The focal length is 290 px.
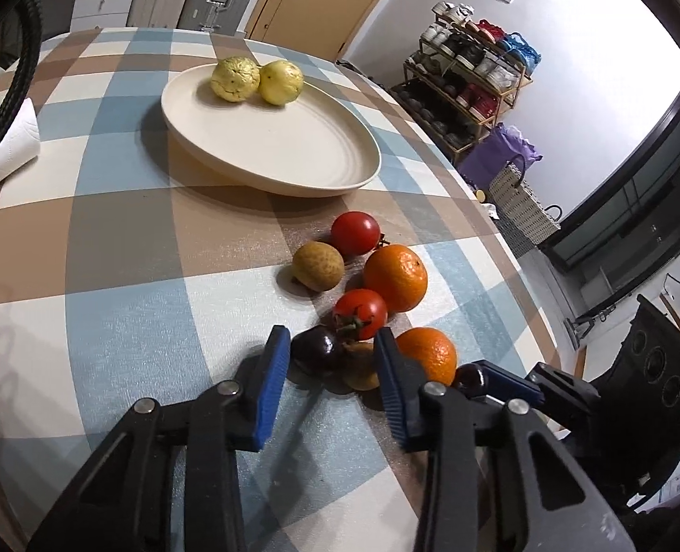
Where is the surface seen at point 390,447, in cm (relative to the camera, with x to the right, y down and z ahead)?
(2.8, 9.3, 13.2)

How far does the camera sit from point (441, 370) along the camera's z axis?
0.129m

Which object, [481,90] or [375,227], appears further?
[481,90]

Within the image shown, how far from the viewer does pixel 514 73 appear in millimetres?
968

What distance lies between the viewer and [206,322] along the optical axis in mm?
120

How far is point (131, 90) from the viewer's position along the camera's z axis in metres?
0.163

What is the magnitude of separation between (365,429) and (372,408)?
0.013 m

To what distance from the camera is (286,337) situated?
113mm

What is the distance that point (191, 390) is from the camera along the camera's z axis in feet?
0.333

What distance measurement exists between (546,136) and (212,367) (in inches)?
69.94

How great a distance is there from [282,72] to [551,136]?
163.3cm

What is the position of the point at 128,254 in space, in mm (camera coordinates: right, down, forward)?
(-105, -9, 112)

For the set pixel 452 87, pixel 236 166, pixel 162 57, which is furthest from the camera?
pixel 452 87

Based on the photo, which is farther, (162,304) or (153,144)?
(153,144)

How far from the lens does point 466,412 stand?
6.7 centimetres

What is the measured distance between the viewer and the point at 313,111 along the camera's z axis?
0.878ft

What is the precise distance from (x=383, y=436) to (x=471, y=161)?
147.1 centimetres

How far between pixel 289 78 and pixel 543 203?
1.594 meters

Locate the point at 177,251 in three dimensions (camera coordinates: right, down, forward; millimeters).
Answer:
(-83, -12, 129)

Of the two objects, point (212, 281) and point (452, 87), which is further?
point (452, 87)

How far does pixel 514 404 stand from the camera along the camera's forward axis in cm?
6.8

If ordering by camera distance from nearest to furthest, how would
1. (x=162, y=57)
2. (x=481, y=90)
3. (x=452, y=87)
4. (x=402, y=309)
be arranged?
(x=402, y=309), (x=162, y=57), (x=481, y=90), (x=452, y=87)

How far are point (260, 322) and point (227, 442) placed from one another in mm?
79
